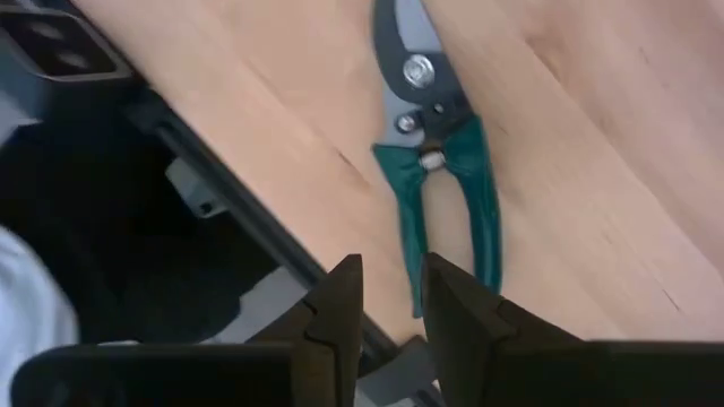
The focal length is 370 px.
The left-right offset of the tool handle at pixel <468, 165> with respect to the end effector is 4 cm to the right.
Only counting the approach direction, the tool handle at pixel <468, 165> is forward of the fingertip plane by 7 cm.
